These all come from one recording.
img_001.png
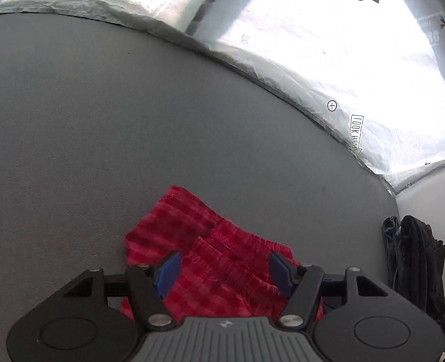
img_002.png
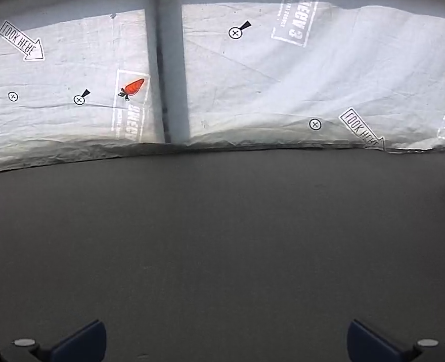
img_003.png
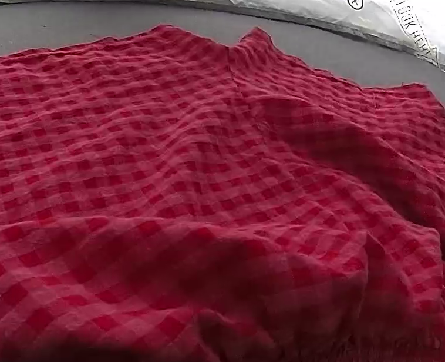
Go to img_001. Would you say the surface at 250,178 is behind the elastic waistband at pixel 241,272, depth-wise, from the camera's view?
Yep.
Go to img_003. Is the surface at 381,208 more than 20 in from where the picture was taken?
Nope.
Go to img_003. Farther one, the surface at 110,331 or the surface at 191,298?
The surface at 191,298 is more distant.
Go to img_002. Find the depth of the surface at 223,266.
About 21.4 in from the camera.
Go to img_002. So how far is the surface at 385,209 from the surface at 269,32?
I get 17.9 in.
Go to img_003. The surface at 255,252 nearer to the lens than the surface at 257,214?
Yep.
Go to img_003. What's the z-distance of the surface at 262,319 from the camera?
Roughly 6.4 in.
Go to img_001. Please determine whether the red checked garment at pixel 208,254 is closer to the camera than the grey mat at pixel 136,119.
Yep.
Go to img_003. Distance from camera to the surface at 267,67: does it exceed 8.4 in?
Yep.
